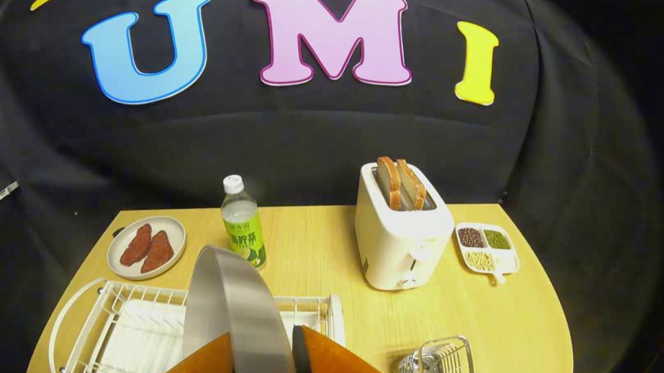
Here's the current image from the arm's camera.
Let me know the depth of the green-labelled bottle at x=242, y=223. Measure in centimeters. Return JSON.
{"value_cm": 38.2}
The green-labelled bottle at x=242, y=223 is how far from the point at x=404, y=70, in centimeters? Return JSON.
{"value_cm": 53.1}
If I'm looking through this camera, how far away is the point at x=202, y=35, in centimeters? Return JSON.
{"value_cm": 43.1}
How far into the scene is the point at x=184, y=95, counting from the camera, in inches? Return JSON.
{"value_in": 19.5}
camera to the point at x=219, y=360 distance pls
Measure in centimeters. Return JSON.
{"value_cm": 8.0}
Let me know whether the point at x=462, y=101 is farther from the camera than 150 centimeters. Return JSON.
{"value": false}
